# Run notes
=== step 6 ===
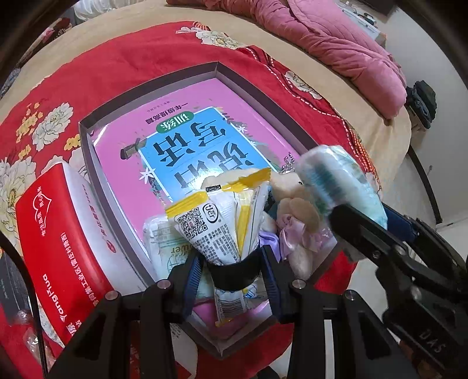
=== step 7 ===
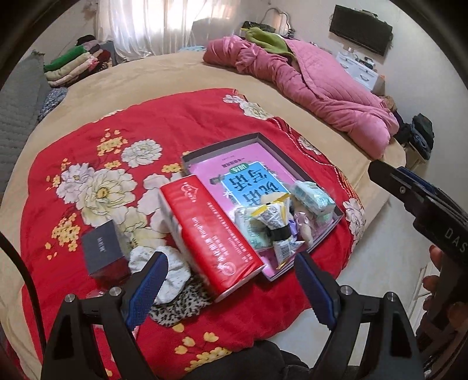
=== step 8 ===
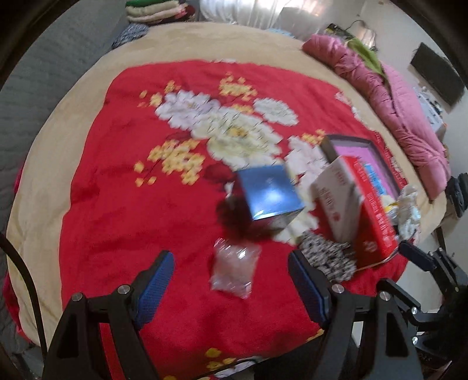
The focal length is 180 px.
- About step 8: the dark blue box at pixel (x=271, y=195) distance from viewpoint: 222 millimetres.
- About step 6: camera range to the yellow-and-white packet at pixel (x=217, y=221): 97 millimetres.
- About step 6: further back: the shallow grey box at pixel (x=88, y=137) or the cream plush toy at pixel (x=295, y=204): The shallow grey box.
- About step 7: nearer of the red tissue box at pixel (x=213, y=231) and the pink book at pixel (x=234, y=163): The red tissue box.
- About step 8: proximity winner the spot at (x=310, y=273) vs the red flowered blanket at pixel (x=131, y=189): The spot at (x=310, y=273).
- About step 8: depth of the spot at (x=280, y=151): 333 millimetres.
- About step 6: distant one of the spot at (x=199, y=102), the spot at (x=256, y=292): The spot at (x=199, y=102).
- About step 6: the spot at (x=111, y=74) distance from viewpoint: 217 millimetres.
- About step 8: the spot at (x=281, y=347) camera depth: 187 millimetres.
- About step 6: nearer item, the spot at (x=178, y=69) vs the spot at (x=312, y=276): The spot at (x=312, y=276).
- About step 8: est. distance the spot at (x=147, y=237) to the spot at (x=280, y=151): 279 millimetres.
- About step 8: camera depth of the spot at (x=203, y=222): 252 millimetres.
